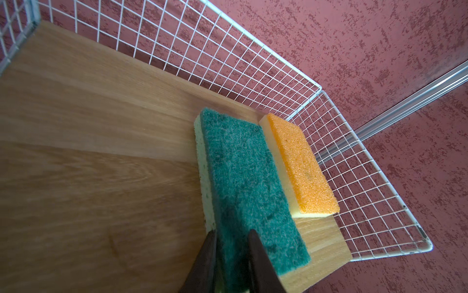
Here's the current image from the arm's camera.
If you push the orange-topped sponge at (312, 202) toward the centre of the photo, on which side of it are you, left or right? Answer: Right.
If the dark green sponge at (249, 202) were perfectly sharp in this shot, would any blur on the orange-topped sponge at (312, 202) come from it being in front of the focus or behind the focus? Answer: Behind the focus.
